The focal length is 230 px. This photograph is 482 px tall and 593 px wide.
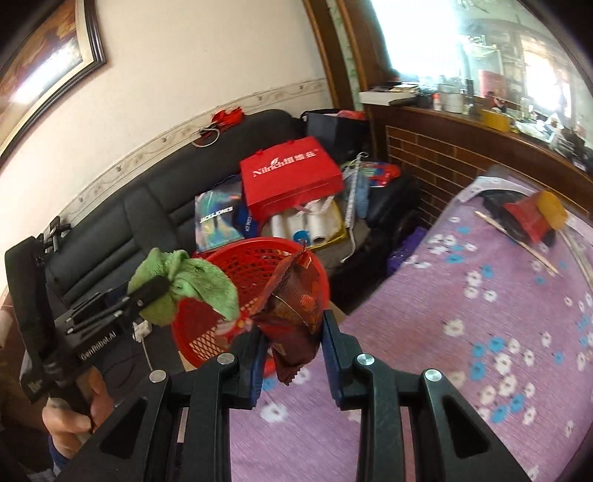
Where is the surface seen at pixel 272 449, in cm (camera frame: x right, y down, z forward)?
(-1.9, 18.1, 15.6)

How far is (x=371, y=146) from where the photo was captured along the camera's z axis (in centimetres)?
105.3

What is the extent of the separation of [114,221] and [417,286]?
3.773 feet

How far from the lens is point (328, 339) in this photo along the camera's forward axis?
0.09 metres

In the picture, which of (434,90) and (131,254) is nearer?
(434,90)

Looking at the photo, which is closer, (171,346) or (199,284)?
(199,284)

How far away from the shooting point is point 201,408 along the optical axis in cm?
5.2

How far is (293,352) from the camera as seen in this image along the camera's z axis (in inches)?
4.00

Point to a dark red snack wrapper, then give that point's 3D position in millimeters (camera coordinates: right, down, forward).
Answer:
(297, 308), at (2, 21, 93)

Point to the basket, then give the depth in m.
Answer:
[241,260], 0.349 m

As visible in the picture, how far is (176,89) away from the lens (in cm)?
84.4

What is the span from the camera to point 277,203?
77.7cm

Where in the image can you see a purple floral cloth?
[482,334]

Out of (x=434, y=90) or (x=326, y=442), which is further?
(x=434, y=90)

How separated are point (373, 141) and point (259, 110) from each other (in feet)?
2.21

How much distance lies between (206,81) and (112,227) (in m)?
0.90

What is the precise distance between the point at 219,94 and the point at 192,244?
83.8 centimetres

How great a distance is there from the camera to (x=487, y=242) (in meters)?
0.25

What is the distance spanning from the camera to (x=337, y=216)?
0.76m

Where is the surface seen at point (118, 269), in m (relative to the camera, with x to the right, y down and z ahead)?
(-0.844, 0.065, 0.872)
